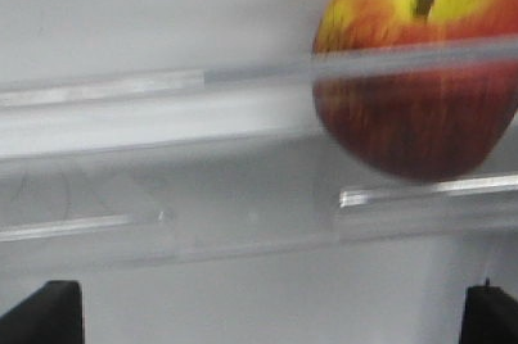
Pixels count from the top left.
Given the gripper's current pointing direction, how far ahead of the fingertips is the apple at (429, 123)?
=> roughly 9.6 cm
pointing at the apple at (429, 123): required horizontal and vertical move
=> 5.1 cm to the right, then 1.2 cm up
